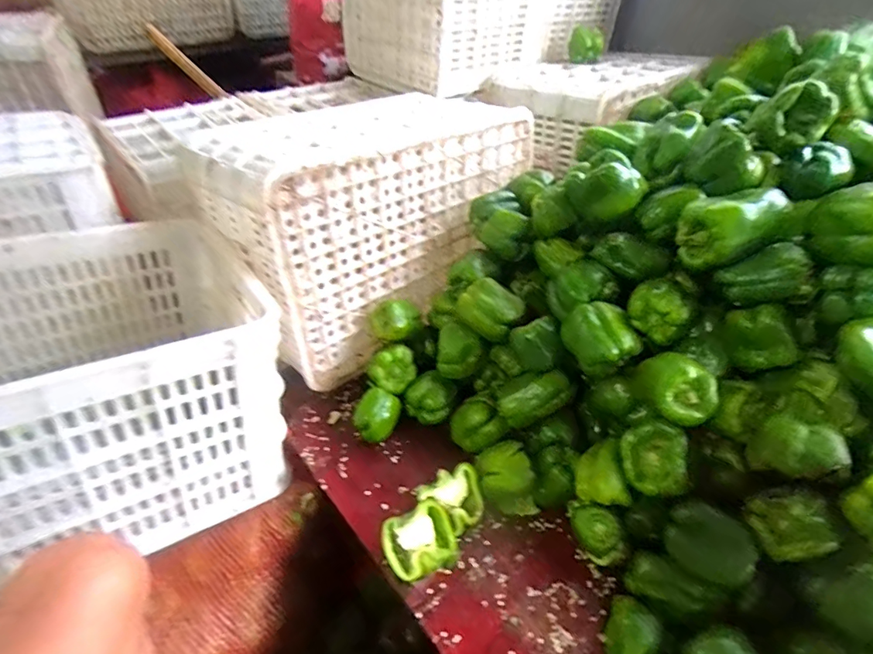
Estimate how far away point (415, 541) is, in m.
0.526
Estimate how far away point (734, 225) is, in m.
0.498
